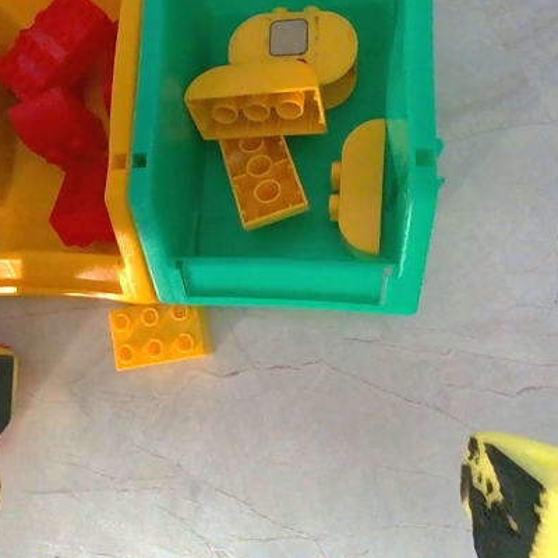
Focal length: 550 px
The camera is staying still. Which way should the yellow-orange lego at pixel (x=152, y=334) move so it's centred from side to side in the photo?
right
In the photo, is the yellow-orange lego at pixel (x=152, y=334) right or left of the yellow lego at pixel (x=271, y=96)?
left
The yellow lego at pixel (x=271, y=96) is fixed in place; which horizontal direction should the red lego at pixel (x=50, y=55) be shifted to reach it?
right
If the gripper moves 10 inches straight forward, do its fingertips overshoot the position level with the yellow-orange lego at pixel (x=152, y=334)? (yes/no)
yes
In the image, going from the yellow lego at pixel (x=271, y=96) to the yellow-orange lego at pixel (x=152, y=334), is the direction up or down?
down
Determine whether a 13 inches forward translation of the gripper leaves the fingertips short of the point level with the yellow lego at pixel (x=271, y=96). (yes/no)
no
